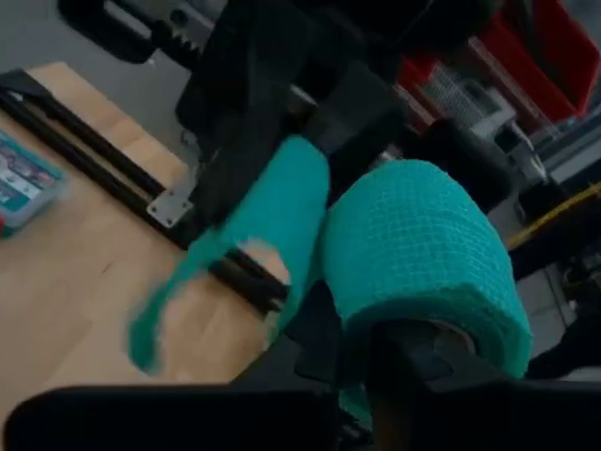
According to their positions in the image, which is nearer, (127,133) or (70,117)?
(70,117)

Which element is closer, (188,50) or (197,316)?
(188,50)

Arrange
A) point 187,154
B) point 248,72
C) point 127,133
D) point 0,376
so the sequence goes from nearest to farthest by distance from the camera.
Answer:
1. point 248,72
2. point 0,376
3. point 127,133
4. point 187,154

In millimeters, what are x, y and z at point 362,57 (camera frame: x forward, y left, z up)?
(179, -27, 75)

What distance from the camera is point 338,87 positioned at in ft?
0.507

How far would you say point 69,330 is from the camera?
511 mm

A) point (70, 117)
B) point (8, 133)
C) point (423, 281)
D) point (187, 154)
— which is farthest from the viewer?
point (187, 154)

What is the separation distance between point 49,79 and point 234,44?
0.711 meters

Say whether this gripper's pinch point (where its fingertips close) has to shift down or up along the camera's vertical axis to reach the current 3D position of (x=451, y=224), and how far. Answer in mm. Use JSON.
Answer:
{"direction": "up", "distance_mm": 20}

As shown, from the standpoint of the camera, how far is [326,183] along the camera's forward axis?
13.0 cm

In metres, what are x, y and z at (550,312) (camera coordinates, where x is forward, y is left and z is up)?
(4.145, -2.618, -0.912)

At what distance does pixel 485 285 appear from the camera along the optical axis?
86 mm

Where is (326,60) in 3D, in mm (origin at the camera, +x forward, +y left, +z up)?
(164, -10, 67)

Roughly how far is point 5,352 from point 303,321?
20.36 inches

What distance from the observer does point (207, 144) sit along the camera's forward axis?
0.167 meters

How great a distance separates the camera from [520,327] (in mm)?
87

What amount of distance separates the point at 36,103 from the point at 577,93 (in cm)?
190.3

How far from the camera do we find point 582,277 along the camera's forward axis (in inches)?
197.40

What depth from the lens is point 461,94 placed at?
2135 millimetres

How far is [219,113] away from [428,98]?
6.307 ft

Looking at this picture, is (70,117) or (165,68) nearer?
(70,117)

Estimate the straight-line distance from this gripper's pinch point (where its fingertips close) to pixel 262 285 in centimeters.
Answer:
60.7

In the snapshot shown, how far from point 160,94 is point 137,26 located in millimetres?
2217

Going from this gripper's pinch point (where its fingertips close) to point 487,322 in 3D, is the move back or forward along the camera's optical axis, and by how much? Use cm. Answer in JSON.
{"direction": "back", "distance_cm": 2.2}

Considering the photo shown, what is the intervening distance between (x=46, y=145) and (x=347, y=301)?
0.691 m

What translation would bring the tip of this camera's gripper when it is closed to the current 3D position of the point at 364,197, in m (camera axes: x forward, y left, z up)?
(0.002, -0.005, 0.028)

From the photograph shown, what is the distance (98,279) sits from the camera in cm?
57.1
